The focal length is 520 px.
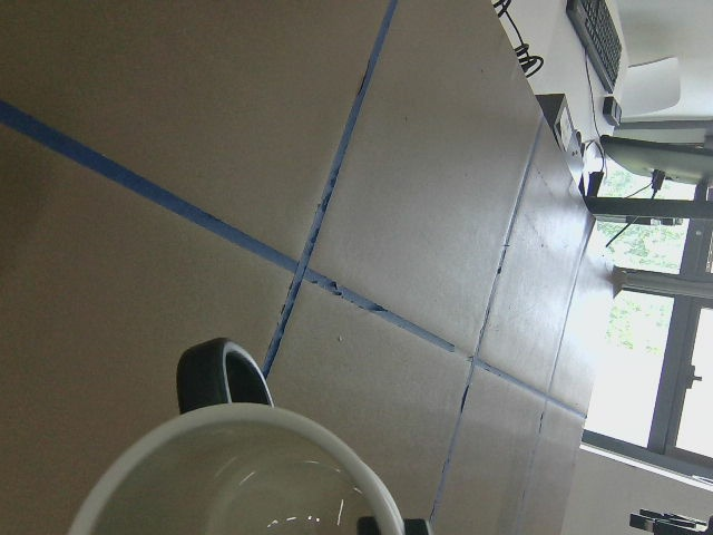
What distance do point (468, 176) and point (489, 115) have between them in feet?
0.298

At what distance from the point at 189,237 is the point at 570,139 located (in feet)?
3.057

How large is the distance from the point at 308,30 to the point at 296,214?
14.1cm

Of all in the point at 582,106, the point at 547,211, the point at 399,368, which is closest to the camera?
the point at 399,368

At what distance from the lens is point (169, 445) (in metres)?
0.149

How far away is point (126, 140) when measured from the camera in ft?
0.988

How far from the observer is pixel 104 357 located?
12.20 inches

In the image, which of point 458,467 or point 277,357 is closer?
point 277,357

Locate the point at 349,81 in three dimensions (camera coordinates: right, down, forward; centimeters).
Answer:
(-0.6, -16.1, 44.4)

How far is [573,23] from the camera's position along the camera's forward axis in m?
1.154

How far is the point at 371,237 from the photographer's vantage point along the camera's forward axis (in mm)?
501

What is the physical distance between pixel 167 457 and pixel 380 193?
0.381m

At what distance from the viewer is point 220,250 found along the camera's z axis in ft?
1.196

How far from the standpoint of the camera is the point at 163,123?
0.317 meters

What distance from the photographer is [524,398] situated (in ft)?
3.058

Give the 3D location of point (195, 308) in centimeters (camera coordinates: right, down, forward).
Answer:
(-11.0, 2.6, 35.5)

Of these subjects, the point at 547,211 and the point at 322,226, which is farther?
the point at 547,211

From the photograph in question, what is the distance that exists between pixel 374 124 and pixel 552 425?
877 mm

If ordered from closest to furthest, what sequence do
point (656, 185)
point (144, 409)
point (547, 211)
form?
point (144, 409)
point (547, 211)
point (656, 185)

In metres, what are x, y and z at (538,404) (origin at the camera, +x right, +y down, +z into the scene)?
(0.354, 0.261, 1.005)

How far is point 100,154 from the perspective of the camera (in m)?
0.291

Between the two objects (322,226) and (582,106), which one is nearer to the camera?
(322,226)

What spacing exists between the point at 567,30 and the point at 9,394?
4.033ft
